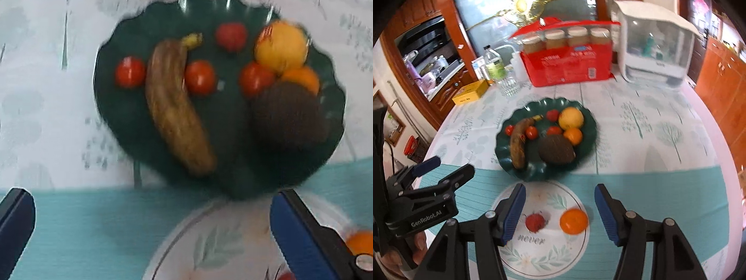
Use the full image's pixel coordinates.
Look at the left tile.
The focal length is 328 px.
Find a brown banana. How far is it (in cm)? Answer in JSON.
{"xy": [177, 107], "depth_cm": 25.8}
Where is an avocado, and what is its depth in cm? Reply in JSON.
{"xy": [289, 115], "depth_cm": 23.2}
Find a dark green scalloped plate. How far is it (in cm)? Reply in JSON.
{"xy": [118, 86], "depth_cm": 29.7}
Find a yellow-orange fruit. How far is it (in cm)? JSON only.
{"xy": [281, 46], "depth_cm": 29.0}
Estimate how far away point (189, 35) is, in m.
0.349
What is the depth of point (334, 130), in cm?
25.9
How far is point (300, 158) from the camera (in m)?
0.252
